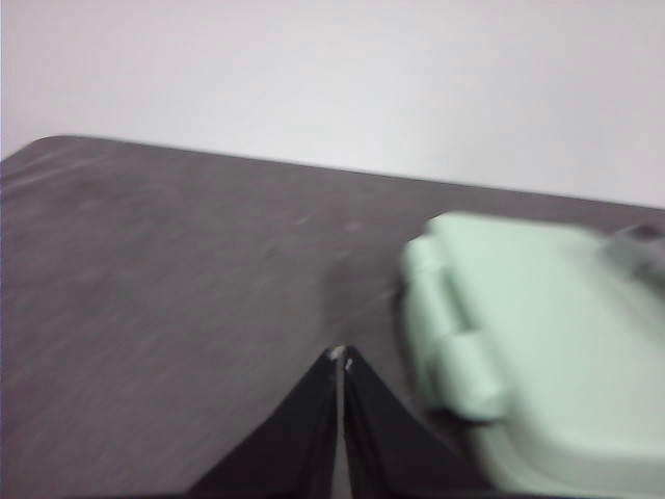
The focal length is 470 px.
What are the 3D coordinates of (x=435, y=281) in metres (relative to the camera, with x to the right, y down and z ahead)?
(0.072, 0.023, 0.354)

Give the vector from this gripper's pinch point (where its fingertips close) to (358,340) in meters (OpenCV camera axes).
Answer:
(0.015, 0.046, 0.269)

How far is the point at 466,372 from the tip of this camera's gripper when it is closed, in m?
0.16

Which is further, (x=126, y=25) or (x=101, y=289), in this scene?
(x=126, y=25)

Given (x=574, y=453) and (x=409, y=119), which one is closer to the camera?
(x=574, y=453)

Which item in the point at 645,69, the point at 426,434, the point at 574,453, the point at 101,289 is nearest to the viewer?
the point at 426,434

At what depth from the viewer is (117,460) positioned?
0.28m

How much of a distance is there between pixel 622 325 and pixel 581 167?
20.75 inches

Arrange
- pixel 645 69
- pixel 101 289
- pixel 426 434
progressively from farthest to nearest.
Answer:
pixel 645 69 > pixel 101 289 > pixel 426 434

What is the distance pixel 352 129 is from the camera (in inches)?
27.91

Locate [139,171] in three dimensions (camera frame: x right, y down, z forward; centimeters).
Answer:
(-26.2, -10.4, 62.0)

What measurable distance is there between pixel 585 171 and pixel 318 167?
0.43m

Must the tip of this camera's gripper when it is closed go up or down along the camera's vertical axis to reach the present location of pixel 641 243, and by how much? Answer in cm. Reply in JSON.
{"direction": "up", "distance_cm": 3.4}

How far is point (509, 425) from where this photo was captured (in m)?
0.25

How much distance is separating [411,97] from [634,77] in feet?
1.06

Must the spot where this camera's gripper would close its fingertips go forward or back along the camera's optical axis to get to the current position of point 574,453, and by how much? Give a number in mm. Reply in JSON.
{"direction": "forward", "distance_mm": 98}

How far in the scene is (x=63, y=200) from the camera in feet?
1.72

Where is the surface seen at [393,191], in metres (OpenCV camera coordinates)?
(0.077, -0.085, 0.683)

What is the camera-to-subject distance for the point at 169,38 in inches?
24.87

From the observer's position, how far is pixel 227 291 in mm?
423

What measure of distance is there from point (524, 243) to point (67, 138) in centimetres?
63.4

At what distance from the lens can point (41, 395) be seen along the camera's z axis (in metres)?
0.30

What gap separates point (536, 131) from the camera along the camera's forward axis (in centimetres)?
72.3

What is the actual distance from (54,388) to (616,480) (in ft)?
1.08

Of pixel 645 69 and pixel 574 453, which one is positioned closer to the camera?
pixel 574 453

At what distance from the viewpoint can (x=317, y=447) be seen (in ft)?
0.28

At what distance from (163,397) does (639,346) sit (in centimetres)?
30.4
